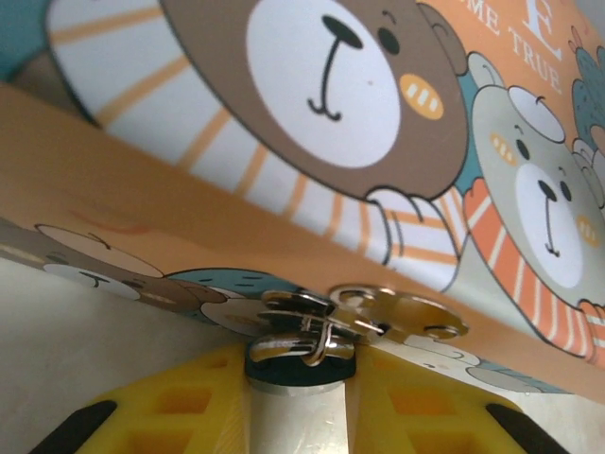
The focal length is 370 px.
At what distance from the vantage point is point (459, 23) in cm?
7.7

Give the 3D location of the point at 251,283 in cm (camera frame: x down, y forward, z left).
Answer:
(0.9, 6.4, 0.8)

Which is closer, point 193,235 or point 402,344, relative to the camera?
point 193,235

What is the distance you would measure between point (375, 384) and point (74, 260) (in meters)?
0.064

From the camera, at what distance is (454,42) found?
74mm

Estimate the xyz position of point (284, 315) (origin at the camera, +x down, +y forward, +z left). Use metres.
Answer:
(0.018, 0.079, 0.003)

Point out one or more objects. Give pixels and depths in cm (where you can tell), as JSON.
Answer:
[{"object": "hasp", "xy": [392, 317]}, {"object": "padlock", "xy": [301, 352], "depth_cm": 8.0}]

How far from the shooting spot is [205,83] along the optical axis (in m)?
0.042

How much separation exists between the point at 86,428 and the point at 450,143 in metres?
0.074

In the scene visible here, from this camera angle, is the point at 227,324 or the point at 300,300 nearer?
the point at 300,300

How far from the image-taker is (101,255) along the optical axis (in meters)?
0.068

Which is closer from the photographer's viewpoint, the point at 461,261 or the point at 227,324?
the point at 461,261

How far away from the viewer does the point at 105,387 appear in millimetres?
84

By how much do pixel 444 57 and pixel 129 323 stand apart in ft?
0.299

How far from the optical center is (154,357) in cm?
9.1

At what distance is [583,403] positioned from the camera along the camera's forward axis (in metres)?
0.188

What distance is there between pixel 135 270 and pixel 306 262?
1.53 inches

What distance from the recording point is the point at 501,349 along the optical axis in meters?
0.064
